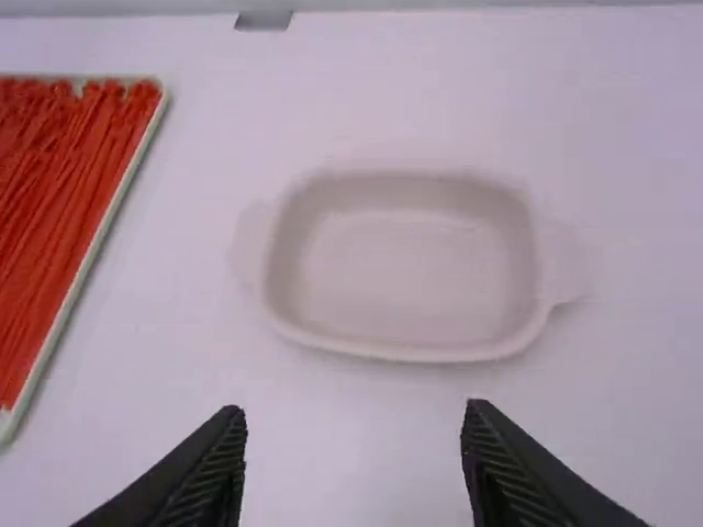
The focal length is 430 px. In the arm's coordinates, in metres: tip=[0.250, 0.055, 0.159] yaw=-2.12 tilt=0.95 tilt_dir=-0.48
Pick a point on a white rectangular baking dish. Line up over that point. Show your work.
White rectangular baking dish: at (400, 348)
Going straight down, the gripper lands at: (391, 474)
Gap right in the image ≈ 0.010 m
Gap up in the image ≈ 0.070 m
Image right, in the arm's axes = (cos(yaw), sin(yaw)) = (cos(-2.12), sin(-2.12)) = (-0.522, -0.853)
Image up, in the arm's axes = (-sin(yaw), cos(yaw)) = (0.853, -0.522)
Move = gap right * image right + gap up * image up = 0.010 * (-0.522, -0.853) + 0.070 * (0.853, -0.522) = (0.054, -0.045) m
New position = tip + move = (0.250, 0.055) + (0.054, -0.045) = (0.304, 0.010) m
Length of the move = sqrt(0.054^2 + (-0.045)^2) = 0.070 m
Lined up already (within 0.02 m)? 0.070 >= 0.02, so no
